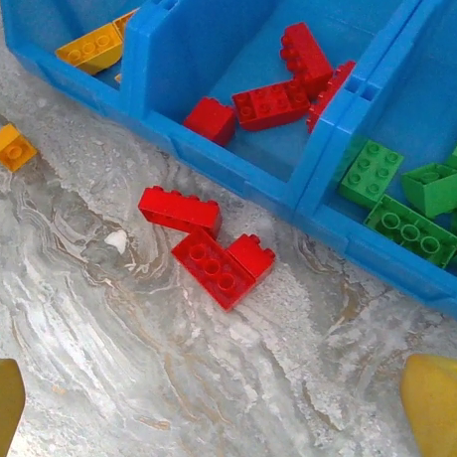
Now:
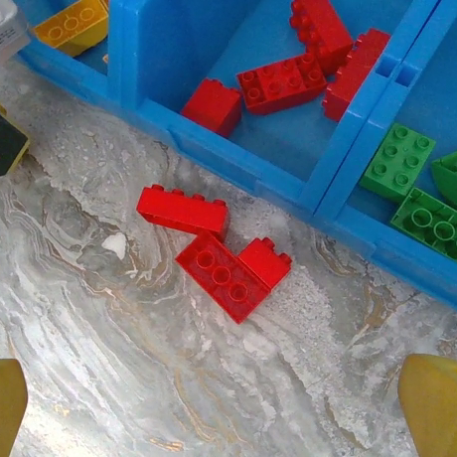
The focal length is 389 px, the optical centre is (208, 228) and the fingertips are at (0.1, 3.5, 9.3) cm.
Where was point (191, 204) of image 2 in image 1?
[187, 203]
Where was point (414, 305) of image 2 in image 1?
[385, 300]
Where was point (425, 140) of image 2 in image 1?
[394, 155]
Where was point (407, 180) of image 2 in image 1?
[378, 188]
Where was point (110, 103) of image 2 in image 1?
[120, 114]
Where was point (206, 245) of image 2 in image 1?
[198, 240]
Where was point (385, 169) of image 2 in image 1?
[360, 178]
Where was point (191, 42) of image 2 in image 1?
[193, 65]
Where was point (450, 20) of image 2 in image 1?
[407, 50]
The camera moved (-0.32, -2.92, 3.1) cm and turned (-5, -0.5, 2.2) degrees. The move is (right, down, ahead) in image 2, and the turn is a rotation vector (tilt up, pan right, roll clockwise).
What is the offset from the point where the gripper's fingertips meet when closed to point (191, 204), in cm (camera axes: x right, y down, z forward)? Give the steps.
Same point in image 1: (187, 203)
Lens distortion: small
Without the rotation = (187, 203) rotated by (5, 0.5, -2.2) degrees = (189, 169)
Disparity in y = 169 − 204 = -35 px
Pixels from centre = 169 − 228 = -59 px
Depth = (focal length × move down − pixels from centre × move ahead) ÷ disparity = (389 × (-2.92) − (-59) × 3.1) ÷ (-35) = (-1135.88 − (-182.9)) ÷ (-35) = -952.98 ÷ (-35) = 27.2 cm
Right of the camera = (x − centre x) × depth ÷ focal length = (191 − 208) × 27.2 ÷ 389 = -1.2 cm
Down from the camera = (y − centre y) × depth ÷ focal length = (204 − 228) × 27.2 ÷ 389 = -1.7 cm
From the fingertips = (right, down, depth) − fingertips = (-1.2, -1.7, 27.2) − (0.1, 3.5, 9.3) = (-1.3, -5.2, 17.9) cm
Would closing now pinch that exact spot? no
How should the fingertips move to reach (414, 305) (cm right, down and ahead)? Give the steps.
Same point in image 1: (385, 300)
Lens distortion: small
Without the rotation = (385, 300) rotated by (5, 0.5, -2.2) degrees = (389, 259)
Disparity in y = 259 − 305 = -46 px
Pixels from centre = 259 − 228 = 31 px
Depth = (focal length × move down − pixels from centre × move ahead) ÷ disparity = (389 × (-2.92) − 31 × 3.1) ÷ (-46) = (-1135.88 − 96.1) ÷ (-46) = -1231.98 ÷ (-46) = 26.8 cm
Right of the camera = (x − centre x) × depth ÷ focal length = (414 − 208) × 26.8 ÷ 389 = 14.2 cm
Down from the camera = (y − centre y) × depth ÷ focal length = (305 − 228) × 26.8 ÷ 389 = 5.3 cm
From the fingertips = (right, down, depth) − fingertips = (14.2, 5.3, 26.8) − (0.1, 3.5, 9.3) = (14.1, 1.8, 17.5) cm
Would closing now pinch that exact spot? no
